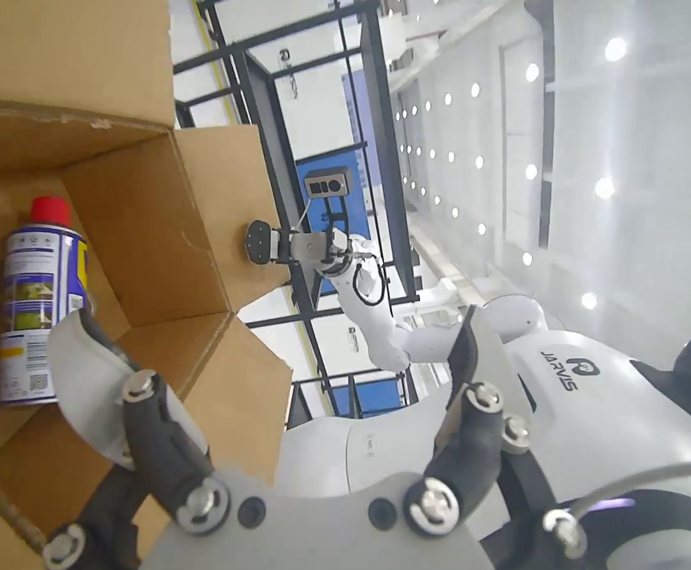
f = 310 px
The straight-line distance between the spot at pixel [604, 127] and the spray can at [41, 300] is 578.6 centimetres.
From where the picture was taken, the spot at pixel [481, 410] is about 7.5 centimetres away.
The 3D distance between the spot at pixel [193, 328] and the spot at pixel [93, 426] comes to 33.2 centimetres.
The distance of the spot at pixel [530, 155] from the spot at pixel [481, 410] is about 639.6 centimetres.
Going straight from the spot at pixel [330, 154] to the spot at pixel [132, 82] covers 282.3 centimetres.
